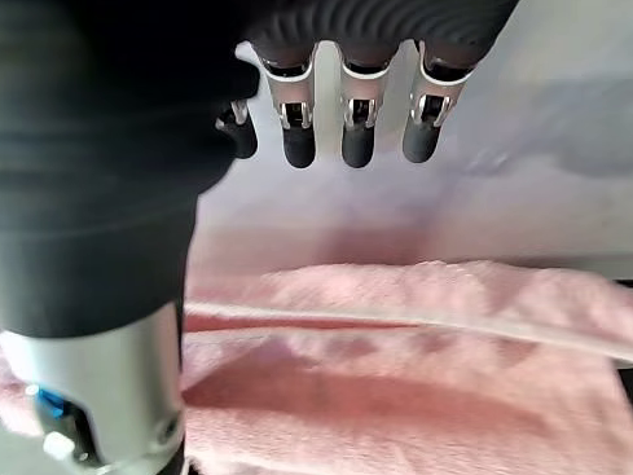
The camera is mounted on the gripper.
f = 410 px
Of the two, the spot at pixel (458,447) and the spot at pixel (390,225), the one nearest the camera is the spot at pixel (458,447).
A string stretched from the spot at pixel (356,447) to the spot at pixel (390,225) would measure 13.0 cm.
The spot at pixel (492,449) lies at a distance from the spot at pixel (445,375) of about 4.6 cm.
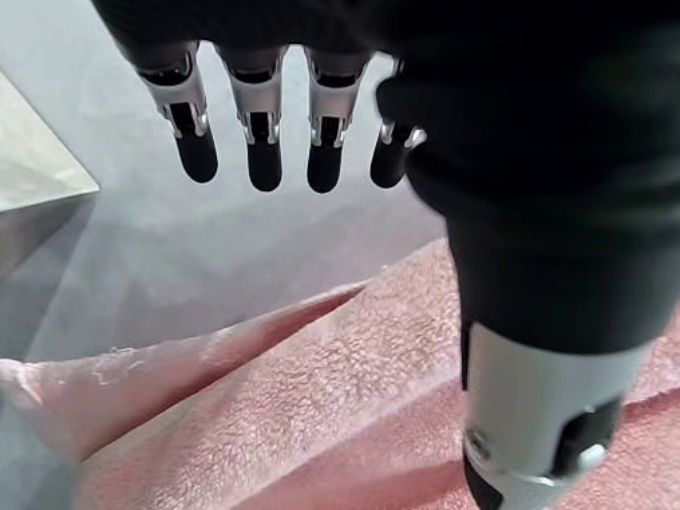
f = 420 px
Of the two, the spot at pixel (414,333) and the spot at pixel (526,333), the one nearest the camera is the spot at pixel (526,333).
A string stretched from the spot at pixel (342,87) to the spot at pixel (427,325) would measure 7.8 cm.
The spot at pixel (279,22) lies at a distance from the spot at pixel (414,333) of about 9.1 cm.
